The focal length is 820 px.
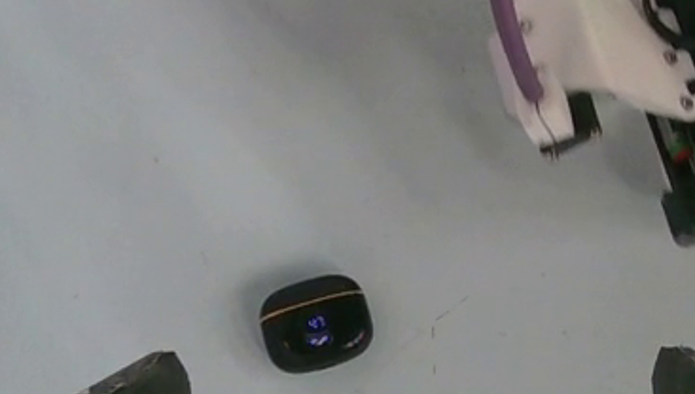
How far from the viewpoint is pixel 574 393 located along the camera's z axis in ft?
1.27

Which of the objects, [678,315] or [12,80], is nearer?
[678,315]

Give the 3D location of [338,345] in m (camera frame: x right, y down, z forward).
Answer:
(-0.004, 0.072, 0.391)

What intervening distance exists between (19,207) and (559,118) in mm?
308

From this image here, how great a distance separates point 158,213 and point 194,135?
50 mm

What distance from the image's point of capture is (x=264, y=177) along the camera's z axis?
456 mm

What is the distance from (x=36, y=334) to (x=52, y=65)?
16.5cm

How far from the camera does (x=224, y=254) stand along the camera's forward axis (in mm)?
438

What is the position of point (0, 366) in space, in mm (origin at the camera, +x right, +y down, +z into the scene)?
(-175, 87, 425)

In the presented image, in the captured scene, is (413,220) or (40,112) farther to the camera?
(40,112)

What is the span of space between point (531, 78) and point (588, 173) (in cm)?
15.8

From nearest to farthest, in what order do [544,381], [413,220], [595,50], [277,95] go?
[595,50], [544,381], [413,220], [277,95]

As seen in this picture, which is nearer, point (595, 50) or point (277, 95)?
point (595, 50)

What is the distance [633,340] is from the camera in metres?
0.40

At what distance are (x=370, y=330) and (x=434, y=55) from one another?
17.3 centimetres

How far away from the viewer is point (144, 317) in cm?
42.8

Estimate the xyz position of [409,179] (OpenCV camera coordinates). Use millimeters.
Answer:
(35, -9, 446)

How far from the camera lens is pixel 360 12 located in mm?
498

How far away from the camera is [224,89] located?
19.02 inches

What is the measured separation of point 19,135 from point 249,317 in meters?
0.18

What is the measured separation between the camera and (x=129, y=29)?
50.9 cm

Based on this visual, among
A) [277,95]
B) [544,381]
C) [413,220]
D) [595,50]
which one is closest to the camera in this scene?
[595,50]

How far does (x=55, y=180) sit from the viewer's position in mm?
469
